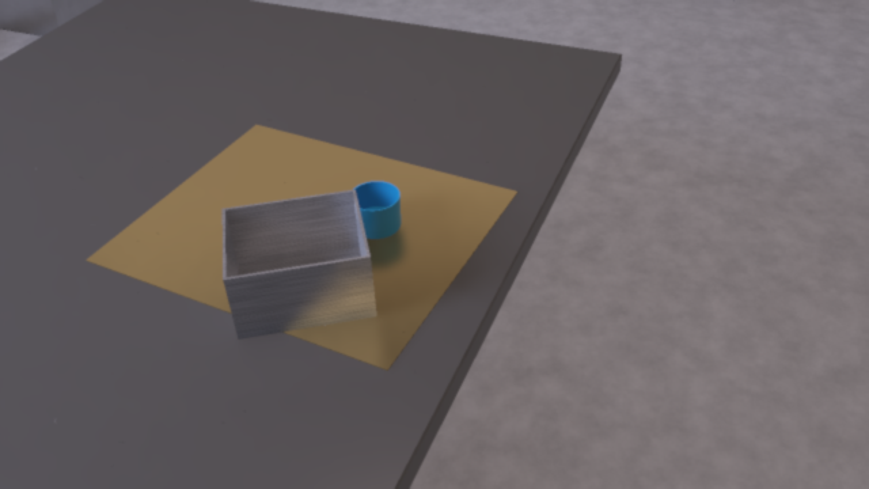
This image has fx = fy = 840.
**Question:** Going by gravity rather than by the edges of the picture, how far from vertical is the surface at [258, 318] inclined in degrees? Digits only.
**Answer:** 0

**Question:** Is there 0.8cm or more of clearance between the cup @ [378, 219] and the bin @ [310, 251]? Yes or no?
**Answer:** Yes

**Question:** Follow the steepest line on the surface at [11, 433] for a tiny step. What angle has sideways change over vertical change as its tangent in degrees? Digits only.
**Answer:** 90

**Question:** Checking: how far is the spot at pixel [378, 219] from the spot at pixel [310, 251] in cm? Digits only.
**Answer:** 7.7

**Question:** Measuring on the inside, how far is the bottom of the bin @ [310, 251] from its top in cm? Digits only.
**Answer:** 7.0

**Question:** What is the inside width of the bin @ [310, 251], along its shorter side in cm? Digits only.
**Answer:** 10.2

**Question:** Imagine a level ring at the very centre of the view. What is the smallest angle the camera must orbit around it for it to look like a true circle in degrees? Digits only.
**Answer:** 51

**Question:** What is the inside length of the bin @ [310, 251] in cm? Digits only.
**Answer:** 12.4

